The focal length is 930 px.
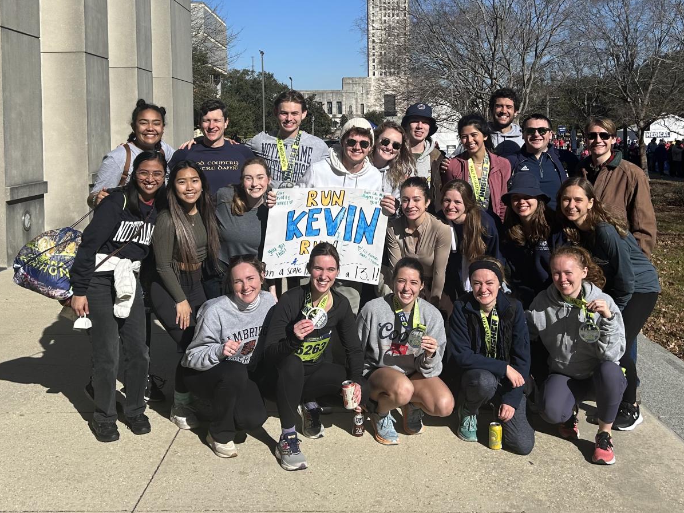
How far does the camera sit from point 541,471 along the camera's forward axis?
493 centimetres

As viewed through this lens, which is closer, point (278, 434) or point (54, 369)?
point (278, 434)

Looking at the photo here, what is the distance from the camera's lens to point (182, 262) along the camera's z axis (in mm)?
5480

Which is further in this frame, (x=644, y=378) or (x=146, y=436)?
(x=644, y=378)

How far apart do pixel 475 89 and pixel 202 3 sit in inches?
652

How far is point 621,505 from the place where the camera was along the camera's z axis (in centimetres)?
446

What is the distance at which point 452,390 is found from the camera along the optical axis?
219 inches

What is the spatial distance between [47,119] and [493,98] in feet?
30.7

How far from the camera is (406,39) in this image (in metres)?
35.8

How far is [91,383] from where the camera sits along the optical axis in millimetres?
5819

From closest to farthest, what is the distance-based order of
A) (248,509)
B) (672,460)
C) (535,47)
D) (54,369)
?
(248,509)
(672,460)
(54,369)
(535,47)

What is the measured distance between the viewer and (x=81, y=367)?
6.88 metres

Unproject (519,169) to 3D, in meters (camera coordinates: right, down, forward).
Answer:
(1.19, -0.58, 6.26)

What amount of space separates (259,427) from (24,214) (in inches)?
310

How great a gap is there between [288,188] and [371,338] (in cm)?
121

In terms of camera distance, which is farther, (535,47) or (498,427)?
(535,47)

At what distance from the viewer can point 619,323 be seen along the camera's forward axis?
5.24 m

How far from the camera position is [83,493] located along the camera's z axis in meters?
4.49

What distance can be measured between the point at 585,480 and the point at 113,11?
15.2 meters

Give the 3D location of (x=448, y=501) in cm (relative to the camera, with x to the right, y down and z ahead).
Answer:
(51, 117, 448)

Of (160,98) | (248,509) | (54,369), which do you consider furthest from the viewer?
(160,98)

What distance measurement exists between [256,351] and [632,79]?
3572 centimetres

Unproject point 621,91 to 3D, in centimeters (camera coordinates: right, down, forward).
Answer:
(1159, -683, 3867)
